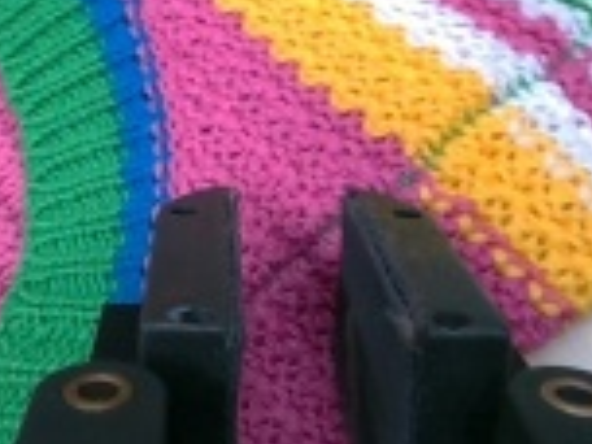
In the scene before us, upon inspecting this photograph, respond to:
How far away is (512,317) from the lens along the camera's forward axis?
3.66 inches

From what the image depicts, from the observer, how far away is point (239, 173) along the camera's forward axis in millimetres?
99

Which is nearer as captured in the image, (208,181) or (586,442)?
(586,442)

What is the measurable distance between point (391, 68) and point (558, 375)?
44 millimetres

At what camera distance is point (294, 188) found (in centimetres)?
9.8

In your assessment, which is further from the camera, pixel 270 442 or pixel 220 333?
pixel 270 442

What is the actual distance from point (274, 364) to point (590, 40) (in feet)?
0.17

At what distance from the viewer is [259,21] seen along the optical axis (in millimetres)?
109

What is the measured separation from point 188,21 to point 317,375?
5.0 cm

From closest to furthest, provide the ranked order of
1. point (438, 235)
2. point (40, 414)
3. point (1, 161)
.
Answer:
point (40, 414), point (438, 235), point (1, 161)

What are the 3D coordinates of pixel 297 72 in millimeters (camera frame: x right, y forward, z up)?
(0, 104, 18)

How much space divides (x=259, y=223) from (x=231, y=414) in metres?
0.03

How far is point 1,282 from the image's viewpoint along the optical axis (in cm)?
10.0

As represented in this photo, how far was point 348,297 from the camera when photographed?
0.09 metres

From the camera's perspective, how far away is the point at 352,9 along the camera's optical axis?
10.8 centimetres

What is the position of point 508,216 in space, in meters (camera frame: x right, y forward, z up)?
(0.023, 0.095, 0.001)

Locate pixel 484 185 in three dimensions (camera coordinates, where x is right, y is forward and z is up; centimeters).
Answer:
(2.1, 9.7, 0.4)

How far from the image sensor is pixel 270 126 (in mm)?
101

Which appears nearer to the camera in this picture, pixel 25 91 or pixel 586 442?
pixel 586 442

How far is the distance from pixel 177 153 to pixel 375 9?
0.102 ft

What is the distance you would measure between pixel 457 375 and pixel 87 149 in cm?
5.5

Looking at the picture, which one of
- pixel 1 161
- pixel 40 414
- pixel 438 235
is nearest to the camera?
pixel 40 414

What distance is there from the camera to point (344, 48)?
0.10 m
